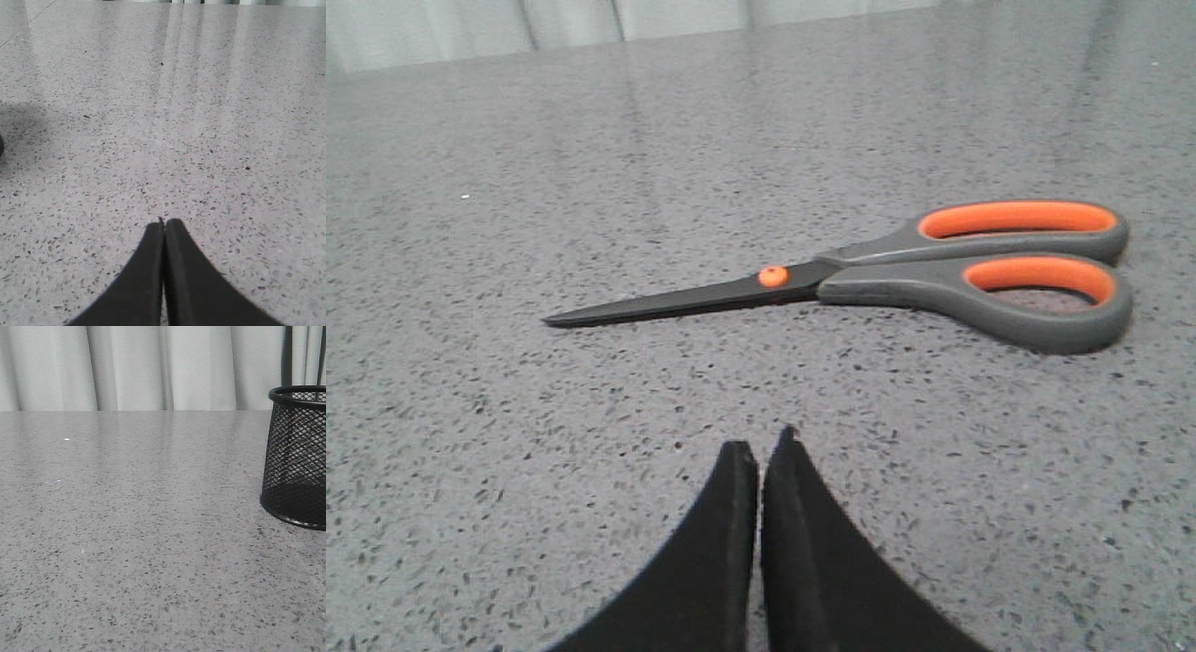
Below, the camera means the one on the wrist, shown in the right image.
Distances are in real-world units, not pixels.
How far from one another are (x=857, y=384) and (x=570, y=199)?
0.192 meters

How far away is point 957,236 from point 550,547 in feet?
0.560

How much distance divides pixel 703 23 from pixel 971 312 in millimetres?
431

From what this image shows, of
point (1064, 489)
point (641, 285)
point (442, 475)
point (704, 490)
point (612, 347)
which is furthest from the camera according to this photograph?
point (641, 285)

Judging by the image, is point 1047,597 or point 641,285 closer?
point 1047,597

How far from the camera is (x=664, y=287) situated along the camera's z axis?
25.0 cm

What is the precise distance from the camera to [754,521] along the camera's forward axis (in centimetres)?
8.8

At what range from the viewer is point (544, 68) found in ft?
1.722

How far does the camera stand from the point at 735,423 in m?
0.188

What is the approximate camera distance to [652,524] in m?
0.164

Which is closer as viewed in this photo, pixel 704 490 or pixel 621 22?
pixel 704 490

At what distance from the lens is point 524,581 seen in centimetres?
15.5

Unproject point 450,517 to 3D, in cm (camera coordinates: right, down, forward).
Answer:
(-7.9, 5.6, 17.3)

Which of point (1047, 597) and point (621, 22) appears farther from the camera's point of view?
point (621, 22)

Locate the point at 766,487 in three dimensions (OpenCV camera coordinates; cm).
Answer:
(0.1, 2.8, 10.0)

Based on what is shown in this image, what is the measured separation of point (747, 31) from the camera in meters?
0.547

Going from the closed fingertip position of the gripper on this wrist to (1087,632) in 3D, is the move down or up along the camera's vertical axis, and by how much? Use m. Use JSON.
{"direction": "down", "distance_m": 0.032}

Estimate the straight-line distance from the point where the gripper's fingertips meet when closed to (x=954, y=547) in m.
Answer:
0.059

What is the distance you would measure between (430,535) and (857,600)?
138 millimetres

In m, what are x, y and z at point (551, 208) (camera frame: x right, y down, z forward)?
(-0.099, -0.043, 0.317)

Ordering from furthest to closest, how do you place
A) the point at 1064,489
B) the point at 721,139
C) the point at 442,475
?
1. the point at 721,139
2. the point at 442,475
3. the point at 1064,489

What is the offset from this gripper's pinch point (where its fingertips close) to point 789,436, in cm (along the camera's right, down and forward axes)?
(0.7, 0.1, 4.9)

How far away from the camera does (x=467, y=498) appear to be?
177 mm

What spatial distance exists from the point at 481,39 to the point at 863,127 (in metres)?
0.368

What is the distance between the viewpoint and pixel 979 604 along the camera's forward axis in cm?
13.8

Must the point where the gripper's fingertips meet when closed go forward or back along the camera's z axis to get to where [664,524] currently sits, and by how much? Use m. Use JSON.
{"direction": "forward", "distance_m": 0.047}

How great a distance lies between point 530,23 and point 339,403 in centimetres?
42.3
